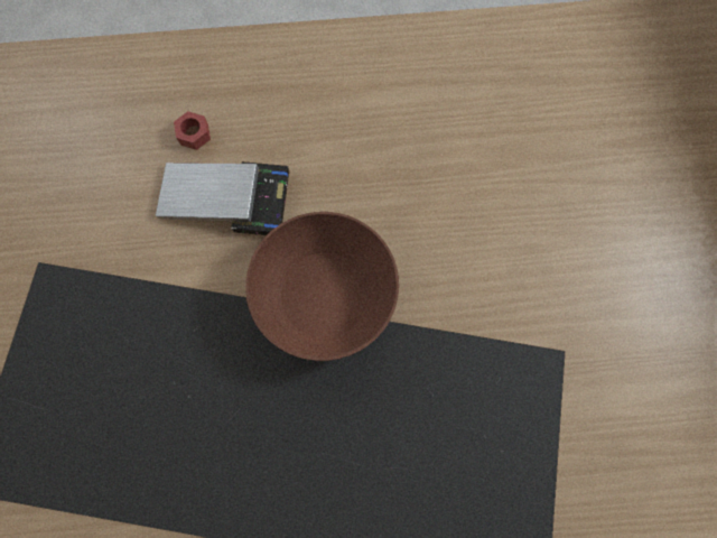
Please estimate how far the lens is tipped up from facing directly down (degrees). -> 16 degrees.
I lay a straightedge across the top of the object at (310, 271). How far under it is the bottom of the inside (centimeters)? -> 4.4 centimetres.
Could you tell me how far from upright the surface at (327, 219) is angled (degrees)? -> 15 degrees.
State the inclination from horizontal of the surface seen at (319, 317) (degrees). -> 0 degrees.
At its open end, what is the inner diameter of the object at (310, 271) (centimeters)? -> 13.3 centimetres.
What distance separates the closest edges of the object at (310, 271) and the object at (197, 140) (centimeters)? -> 14.1 centimetres.
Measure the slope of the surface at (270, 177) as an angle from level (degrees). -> 0 degrees.
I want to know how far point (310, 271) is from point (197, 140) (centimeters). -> 18.1 centimetres.
